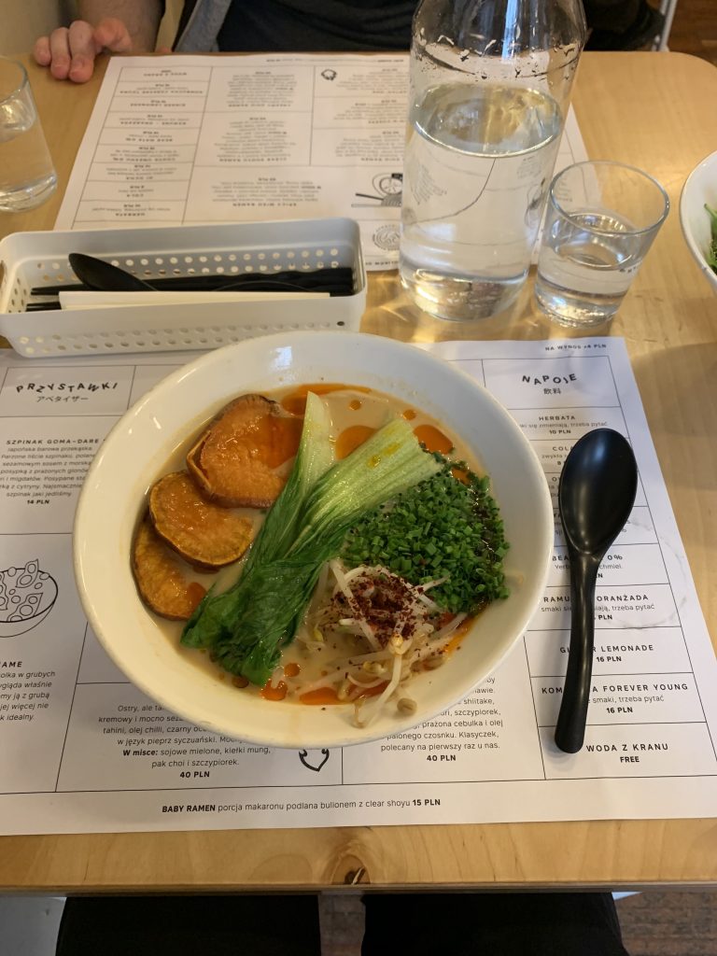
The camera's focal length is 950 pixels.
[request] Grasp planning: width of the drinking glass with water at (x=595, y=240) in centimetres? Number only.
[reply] 6
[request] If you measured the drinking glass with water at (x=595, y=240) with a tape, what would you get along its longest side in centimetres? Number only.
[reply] 10
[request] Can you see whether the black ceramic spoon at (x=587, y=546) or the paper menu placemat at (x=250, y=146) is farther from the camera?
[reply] paper menu placemat
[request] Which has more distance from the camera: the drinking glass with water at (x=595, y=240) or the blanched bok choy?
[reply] drinking glass with water
